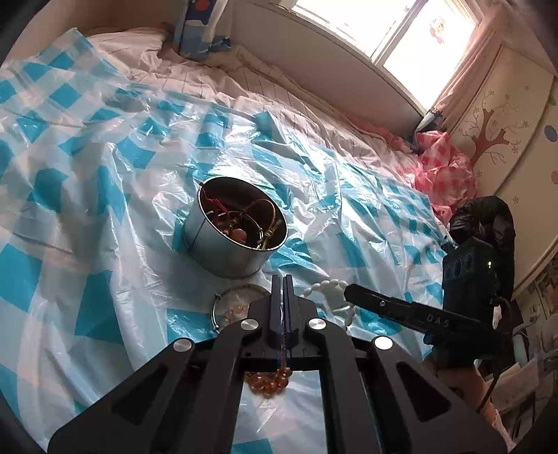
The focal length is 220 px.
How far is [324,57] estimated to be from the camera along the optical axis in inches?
32.58

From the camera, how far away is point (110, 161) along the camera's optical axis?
178 mm

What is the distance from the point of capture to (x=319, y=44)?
772 mm

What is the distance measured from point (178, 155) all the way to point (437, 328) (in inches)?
14.01

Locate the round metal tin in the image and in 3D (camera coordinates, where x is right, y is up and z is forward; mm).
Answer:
(223, 251), at (-46, -21, 179)

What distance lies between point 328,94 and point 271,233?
42.51 inches

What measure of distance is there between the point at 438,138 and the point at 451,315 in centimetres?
135.7

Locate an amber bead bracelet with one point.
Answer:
(268, 380)

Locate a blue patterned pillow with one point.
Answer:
(198, 31)

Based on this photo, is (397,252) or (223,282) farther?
(397,252)

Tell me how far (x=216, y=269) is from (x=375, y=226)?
0.297 metres

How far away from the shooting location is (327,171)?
0.476 m

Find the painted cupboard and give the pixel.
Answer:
(505, 122)

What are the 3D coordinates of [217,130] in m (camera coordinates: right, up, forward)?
(-0.121, 0.199, 0.397)

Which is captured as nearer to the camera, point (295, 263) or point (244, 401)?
point (244, 401)

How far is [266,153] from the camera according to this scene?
42.4cm

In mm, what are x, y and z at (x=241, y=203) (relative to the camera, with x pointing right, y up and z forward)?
(-41, 28, 245)

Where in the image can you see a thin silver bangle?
(216, 308)

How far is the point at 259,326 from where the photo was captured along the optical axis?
0.248ft

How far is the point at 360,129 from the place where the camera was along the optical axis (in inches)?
41.77

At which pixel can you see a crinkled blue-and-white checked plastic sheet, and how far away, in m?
(104, 195), 0.145 m

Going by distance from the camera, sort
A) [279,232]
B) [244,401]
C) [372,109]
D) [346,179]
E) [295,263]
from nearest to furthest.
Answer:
[244,401], [279,232], [295,263], [346,179], [372,109]

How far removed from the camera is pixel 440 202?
0.885 m
